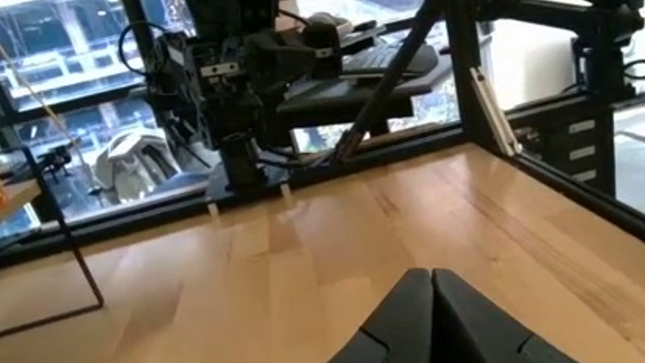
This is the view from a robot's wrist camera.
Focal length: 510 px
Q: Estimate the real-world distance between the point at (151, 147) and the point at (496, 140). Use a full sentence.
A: The direct distance between the point at (151, 147) and the point at (496, 140) works out to 260.7 cm.
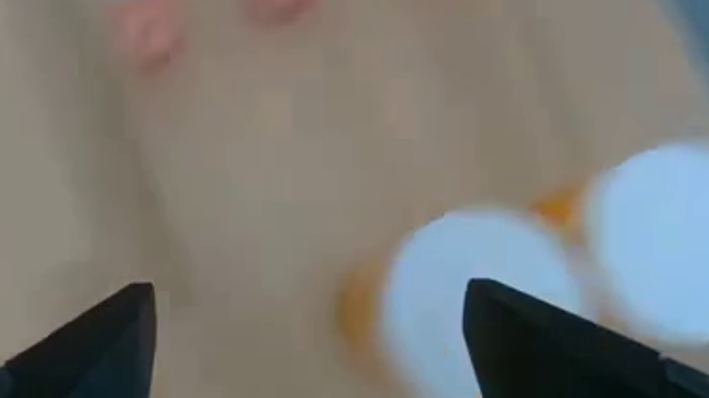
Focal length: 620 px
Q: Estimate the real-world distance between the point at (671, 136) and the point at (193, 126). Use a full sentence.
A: The direct distance between the point at (671, 136) and the point at (193, 126) works out to 16.5 cm.
